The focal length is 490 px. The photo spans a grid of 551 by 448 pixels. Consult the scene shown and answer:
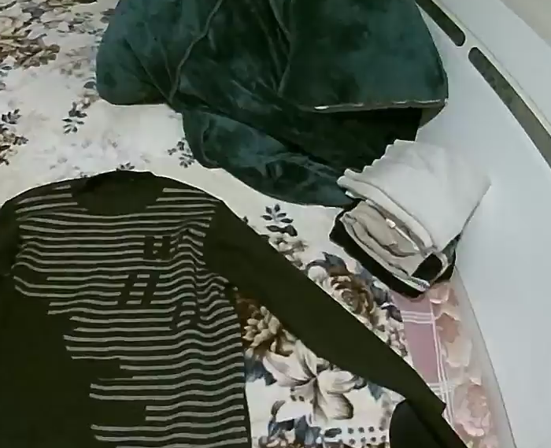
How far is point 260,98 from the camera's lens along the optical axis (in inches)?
41.79

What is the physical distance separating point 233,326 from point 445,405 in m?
0.416

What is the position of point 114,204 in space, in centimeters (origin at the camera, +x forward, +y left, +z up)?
(90.7, 31.3, 4.1)

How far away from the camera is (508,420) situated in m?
0.784

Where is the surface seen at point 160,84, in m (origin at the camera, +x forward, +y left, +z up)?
(1.091, 0.263, 0.334)

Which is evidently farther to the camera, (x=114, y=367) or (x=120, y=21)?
(x=120, y=21)

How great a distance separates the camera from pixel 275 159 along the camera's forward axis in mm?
1039

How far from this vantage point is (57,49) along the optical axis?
1217 mm

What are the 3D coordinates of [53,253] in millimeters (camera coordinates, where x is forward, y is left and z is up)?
(800, 397, -50)

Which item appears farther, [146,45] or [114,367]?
[146,45]

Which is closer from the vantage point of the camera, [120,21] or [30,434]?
[30,434]

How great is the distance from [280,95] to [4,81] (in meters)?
0.728

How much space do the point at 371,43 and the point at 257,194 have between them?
1.431 feet

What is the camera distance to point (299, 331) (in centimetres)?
81.3

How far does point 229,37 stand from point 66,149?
459mm

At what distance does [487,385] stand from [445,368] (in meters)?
0.102

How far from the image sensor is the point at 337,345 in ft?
2.649

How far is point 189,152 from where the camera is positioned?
3.469 ft

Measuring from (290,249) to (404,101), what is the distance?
44.5 cm

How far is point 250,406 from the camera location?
0.704 m

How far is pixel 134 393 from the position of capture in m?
0.669
